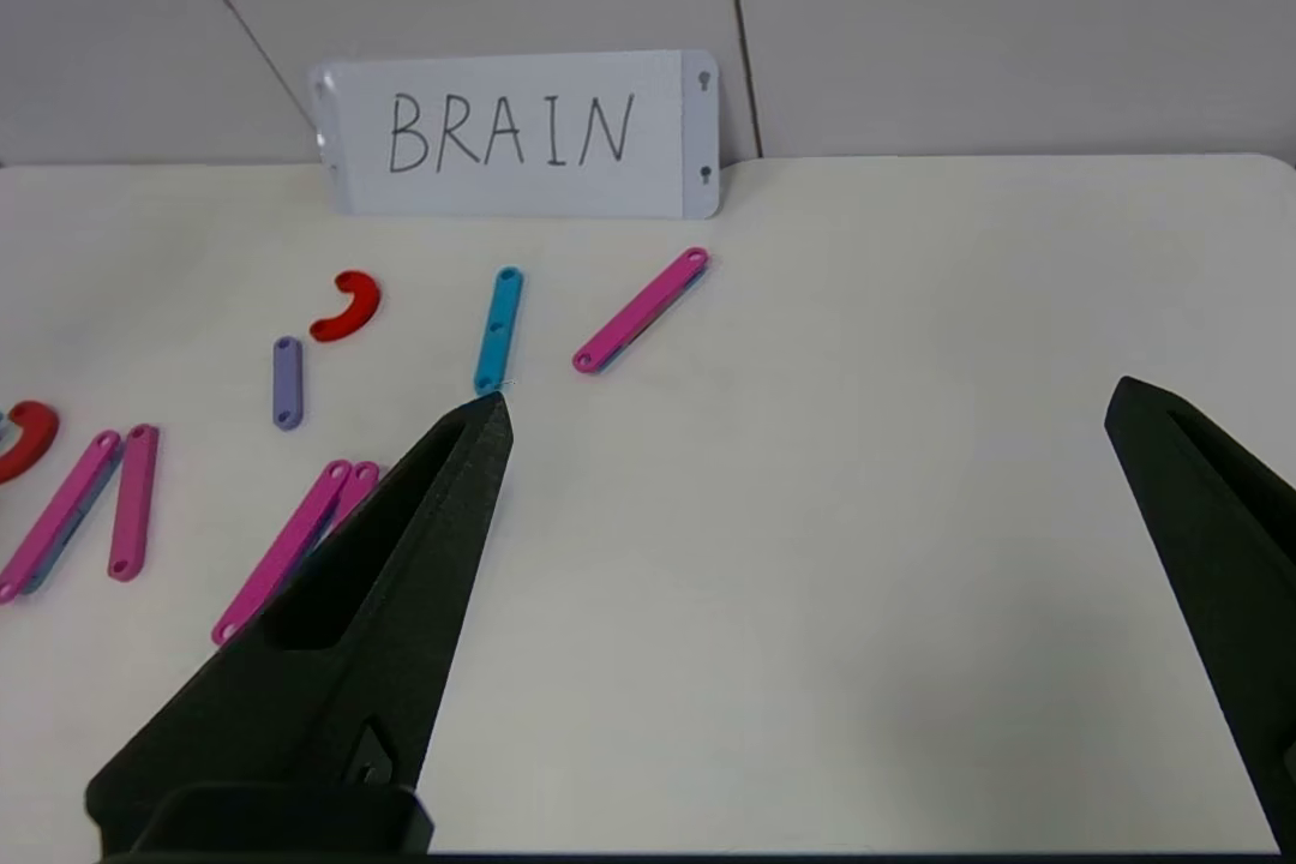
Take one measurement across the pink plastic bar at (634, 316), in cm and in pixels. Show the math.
Actual size ≈ 12.7 cm
Endpoints: (578, 370), (706, 250)
Size in pixels = √((706 − 578)² + (370 − 250)²) = 175 px
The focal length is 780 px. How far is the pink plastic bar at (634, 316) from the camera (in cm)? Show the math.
Depth = focal length × actual size ÷ size in pixels = 780 × 12.7 ÷ 175 = 56.6 cm
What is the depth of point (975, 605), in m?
0.409
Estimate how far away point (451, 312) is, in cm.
58.7
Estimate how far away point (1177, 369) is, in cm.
47.0
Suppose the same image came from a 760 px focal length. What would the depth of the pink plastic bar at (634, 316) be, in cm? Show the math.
Depth = focal length × actual size ÷ size in pixels = 760 × 12.7 ÷ 175 = 55.2 cm
